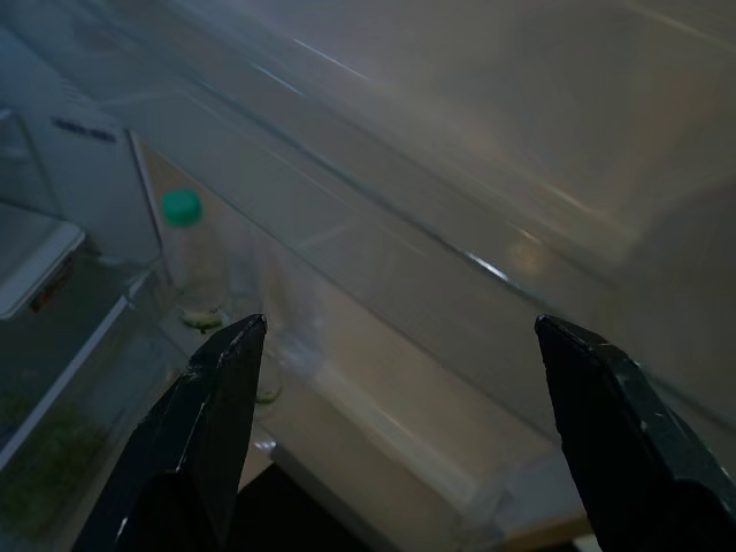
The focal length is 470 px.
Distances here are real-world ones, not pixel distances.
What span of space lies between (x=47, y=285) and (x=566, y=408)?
2.047 feet

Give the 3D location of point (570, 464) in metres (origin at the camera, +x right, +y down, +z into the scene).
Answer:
(0.041, 0.039, 0.094)

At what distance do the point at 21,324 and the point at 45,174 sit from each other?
179mm

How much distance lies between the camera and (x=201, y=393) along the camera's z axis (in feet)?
0.246

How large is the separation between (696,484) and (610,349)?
0.028 m

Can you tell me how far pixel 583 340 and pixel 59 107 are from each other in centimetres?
50.3

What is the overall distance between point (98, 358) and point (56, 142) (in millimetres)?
245

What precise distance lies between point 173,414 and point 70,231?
0.619 m

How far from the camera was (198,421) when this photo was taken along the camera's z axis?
2.79 inches

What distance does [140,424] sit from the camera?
2.87 inches

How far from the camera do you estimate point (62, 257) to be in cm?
56.2

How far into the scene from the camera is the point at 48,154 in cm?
49.1

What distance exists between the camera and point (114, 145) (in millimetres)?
439

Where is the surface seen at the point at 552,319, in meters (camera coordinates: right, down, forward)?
(0.043, 0.010, 0.109)

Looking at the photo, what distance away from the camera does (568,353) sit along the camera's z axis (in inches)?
3.75

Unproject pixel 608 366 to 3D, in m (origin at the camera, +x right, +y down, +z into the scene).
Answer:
(0.042, 0.016, 0.081)

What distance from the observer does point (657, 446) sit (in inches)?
2.65

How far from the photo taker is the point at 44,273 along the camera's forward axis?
544 millimetres
